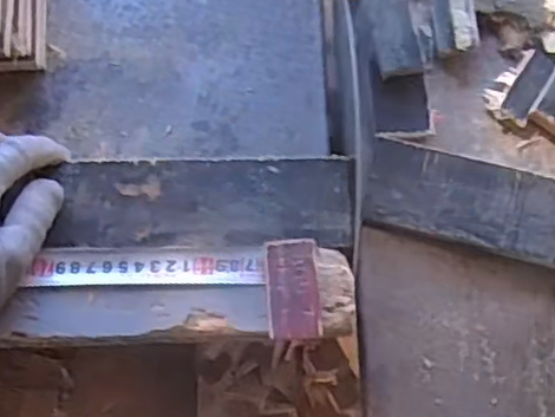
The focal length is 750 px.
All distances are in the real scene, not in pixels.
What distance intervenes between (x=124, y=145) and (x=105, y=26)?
100 mm

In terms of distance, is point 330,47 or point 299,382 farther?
point 299,382

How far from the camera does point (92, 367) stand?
21.93 inches

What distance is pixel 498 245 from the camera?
0.53m

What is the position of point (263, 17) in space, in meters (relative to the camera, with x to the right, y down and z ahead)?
(-0.010, -0.151, 0.587)

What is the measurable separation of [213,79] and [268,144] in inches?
2.66

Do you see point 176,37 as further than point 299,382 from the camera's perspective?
No

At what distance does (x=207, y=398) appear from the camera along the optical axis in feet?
3.07

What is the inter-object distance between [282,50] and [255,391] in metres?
0.49

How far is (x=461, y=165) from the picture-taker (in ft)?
1.79

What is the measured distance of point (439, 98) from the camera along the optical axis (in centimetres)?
57.1

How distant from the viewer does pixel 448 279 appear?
0.55 metres

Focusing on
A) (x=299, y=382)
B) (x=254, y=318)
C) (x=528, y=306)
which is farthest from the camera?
(x=299, y=382)

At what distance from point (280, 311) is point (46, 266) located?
0.15m

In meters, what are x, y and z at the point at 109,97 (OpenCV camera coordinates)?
(-0.127, -0.084, 0.564)

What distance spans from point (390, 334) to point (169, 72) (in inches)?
10.09

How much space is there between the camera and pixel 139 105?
0.56m

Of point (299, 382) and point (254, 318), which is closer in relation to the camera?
point (254, 318)

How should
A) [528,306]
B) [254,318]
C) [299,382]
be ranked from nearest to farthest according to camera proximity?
[254,318] < [528,306] < [299,382]

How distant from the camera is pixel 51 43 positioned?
0.57 metres

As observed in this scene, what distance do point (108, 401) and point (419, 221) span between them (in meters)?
0.26

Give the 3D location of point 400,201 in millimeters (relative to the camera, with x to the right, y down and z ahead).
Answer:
(90, -5, 543)

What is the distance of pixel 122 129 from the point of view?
55.7cm
